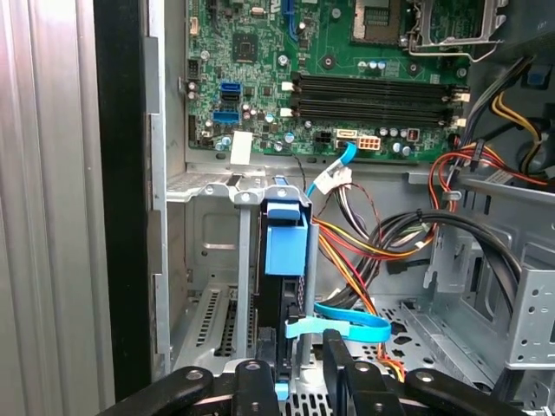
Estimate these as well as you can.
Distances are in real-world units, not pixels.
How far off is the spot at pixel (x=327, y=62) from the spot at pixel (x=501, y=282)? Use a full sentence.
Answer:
The distance from the spot at pixel (x=501, y=282) to the spot at pixel (x=327, y=62) is 220 mm.
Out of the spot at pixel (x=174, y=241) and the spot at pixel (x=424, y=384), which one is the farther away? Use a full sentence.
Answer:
In terms of distance to the camera, between the spot at pixel (x=174, y=241) and the spot at pixel (x=424, y=384) the larger belongs to the spot at pixel (x=174, y=241).
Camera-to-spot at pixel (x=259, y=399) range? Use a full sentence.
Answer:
The camera's distance to the spot at pixel (x=259, y=399) comes out to 94 mm.
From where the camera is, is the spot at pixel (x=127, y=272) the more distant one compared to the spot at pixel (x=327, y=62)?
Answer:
No.
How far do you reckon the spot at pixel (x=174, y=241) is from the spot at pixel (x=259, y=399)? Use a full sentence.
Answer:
The spot at pixel (x=174, y=241) and the spot at pixel (x=259, y=399) are 217 mm apart.
